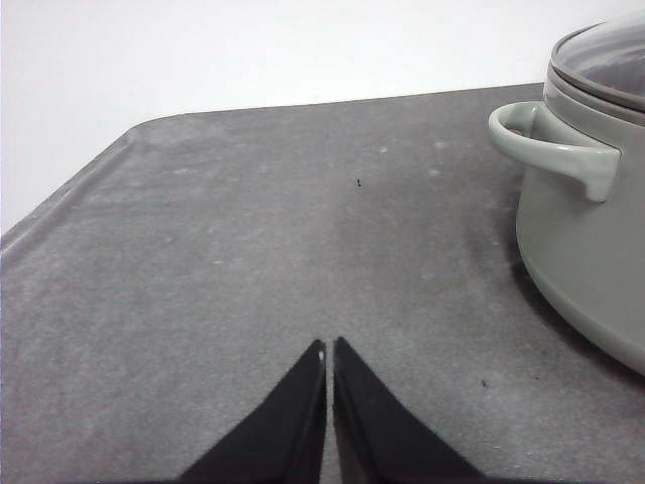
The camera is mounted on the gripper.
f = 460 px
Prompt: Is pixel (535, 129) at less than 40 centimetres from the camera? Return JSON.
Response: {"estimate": true}

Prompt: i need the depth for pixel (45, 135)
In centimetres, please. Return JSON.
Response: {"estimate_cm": 76.6}

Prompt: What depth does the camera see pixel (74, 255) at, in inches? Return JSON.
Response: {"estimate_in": 16.0}

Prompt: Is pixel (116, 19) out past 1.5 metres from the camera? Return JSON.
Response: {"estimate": false}

